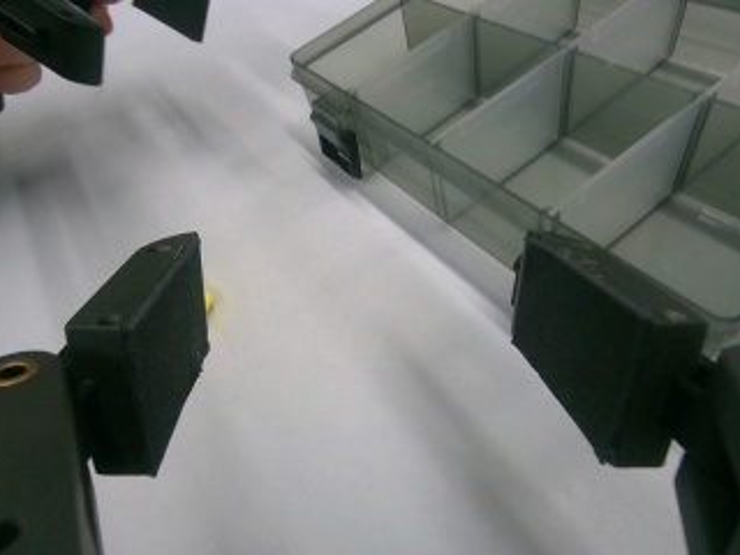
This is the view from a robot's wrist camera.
**does the spot at (x=546, y=257) sit further than 130 mm away from the lens
Answer in JSON.**
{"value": false}

**does the spot at (x=132, y=276) sit further than 30 mm away from the lens
Answer in JSON.**
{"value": true}

**does the spot at (x=354, y=415) sit further than 90 mm away from the lens
Answer in JSON.**
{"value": true}

